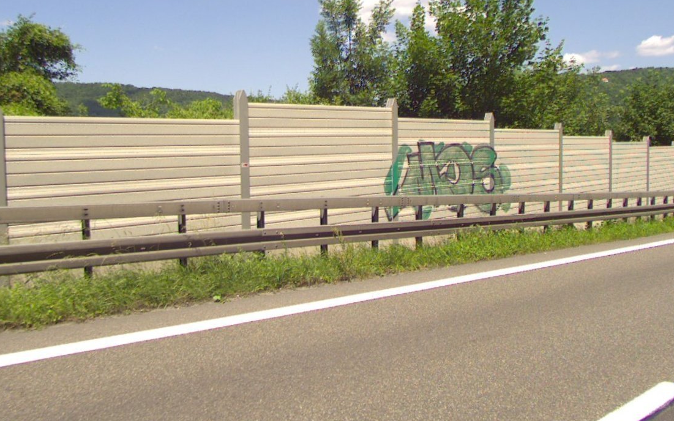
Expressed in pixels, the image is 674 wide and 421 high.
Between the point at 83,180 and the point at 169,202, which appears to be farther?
the point at 83,180

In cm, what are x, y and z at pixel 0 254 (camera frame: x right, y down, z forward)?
(-358, 45, 620)

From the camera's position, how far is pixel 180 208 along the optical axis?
8.20m

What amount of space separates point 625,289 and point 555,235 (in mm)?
5854

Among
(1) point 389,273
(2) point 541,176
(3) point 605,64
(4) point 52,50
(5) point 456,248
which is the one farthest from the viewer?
(3) point 605,64

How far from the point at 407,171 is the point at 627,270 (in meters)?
4.71

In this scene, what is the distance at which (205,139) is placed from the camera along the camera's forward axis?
9.81 metres

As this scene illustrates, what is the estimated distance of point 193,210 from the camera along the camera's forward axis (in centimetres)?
815

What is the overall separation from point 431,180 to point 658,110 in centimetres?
2941

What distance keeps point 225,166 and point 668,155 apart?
22.6 metres

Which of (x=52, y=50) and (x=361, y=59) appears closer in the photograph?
(x=52, y=50)

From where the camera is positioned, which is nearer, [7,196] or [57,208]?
[57,208]

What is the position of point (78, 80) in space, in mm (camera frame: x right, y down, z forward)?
(-6356, -3070, 14299)

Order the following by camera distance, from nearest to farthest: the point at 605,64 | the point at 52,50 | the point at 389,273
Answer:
the point at 389,273 → the point at 52,50 → the point at 605,64

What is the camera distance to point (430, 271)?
10025 millimetres

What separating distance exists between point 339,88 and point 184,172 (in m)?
7.81

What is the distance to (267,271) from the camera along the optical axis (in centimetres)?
821

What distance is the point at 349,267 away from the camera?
9.36 meters

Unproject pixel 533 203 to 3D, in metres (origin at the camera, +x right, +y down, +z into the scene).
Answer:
(5.50, -0.21, 17.74)

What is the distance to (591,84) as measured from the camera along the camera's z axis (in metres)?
26.5

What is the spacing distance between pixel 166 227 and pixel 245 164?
1.77 m

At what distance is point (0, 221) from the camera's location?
642 cm

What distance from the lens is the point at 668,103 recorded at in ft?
124
